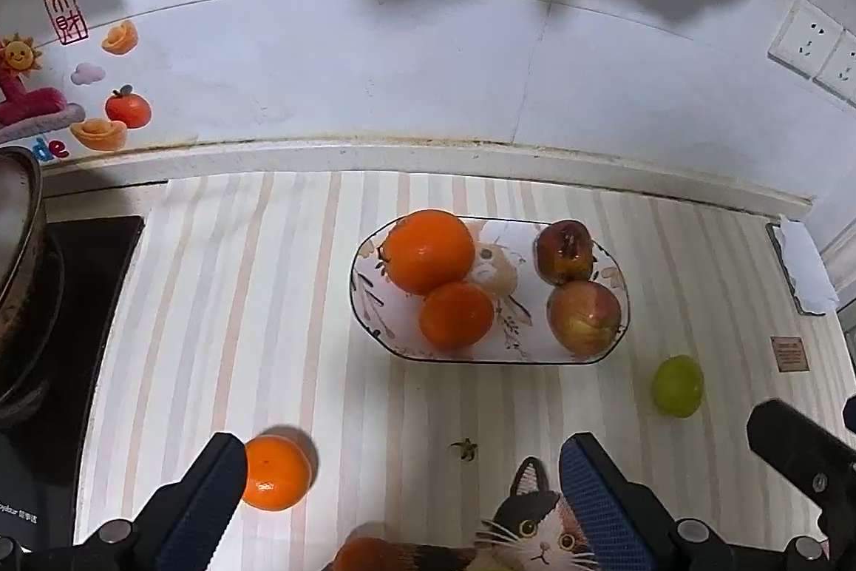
Would a person facing the camera see the black cooktop at <26, 455> to the right of the large orange at <457, 315>? yes
If a strip of tape covers one side edge of the picture far enough to hide the large orange at <457, 315> but not the black cooktop at <26, 455>, which edge is it on: right or left? right
Trimming the image upward from its lower edge, which of the black cooktop at <26, 455> or the large orange at <457, 315> is the last to be trimmed off? the large orange
